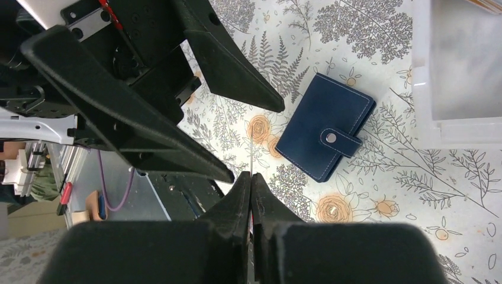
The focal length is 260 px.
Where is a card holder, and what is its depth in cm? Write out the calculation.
Location: (318, 140)
Opposite edges: (303, 172), (350, 87)
Size in the image = √((350 − 303)² + (172 − 87)²) = 97 px
Physical size ≈ 10.3 cm
Distance = focal length × physical size ÷ size in the image = 260 × 10.3 ÷ 97 = 27.6 cm
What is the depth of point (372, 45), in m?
0.270
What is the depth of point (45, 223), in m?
2.131
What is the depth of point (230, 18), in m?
0.409
